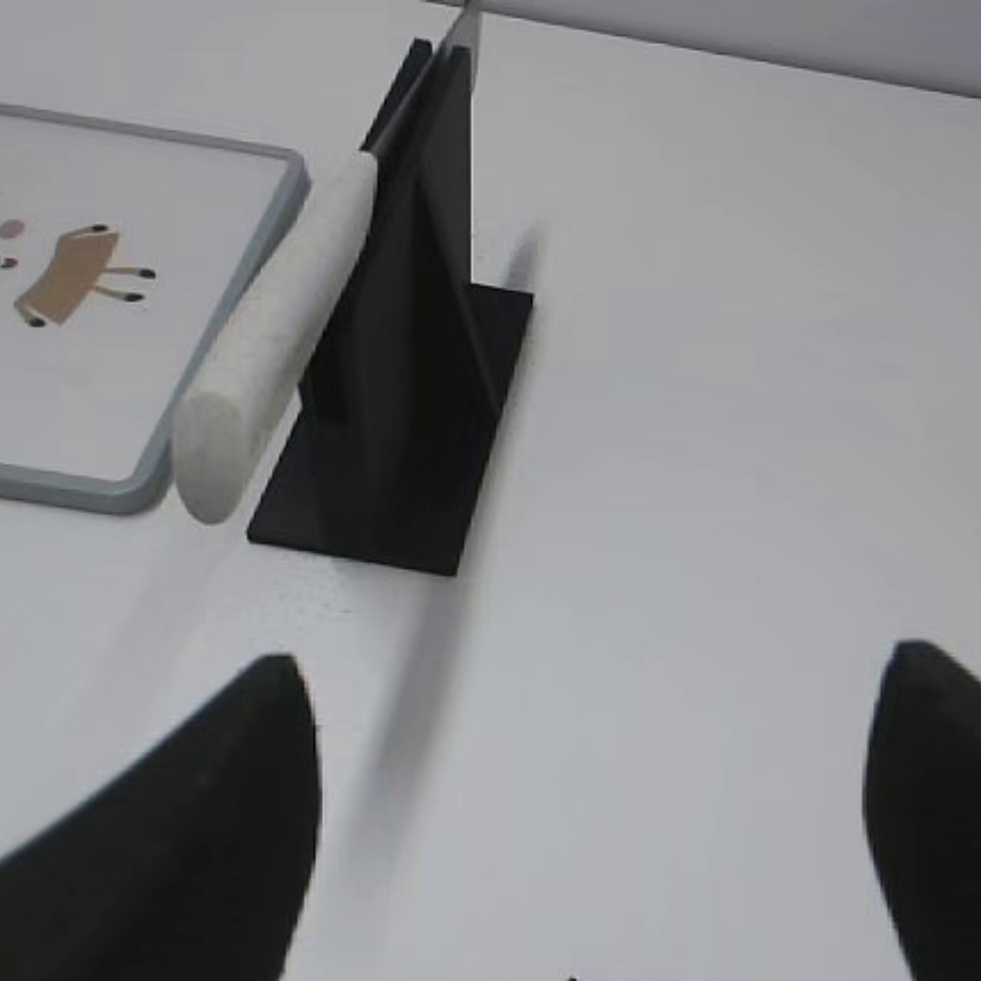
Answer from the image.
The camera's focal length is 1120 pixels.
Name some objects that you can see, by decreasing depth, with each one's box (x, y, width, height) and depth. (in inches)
black bookend: [249, 50, 284, 524]; 15.6 in
white cylinder: [172, 153, 205, 371]; 10.4 in

